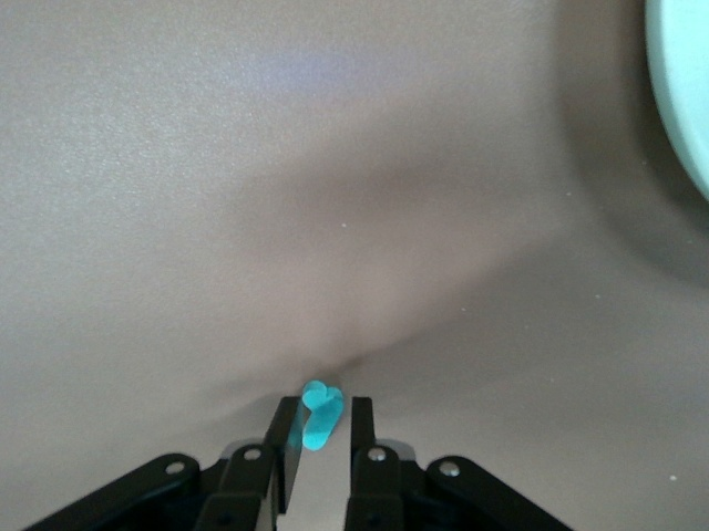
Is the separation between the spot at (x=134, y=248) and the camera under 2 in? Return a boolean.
false
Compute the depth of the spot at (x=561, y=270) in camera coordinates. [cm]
Roughly 16.3 cm.
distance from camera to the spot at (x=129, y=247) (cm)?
About 15.5 cm.
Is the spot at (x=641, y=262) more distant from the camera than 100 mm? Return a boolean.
true
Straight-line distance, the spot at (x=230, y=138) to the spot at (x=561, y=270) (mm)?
It comes to 131 mm.
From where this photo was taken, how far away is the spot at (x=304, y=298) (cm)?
Depth: 16.2 cm.
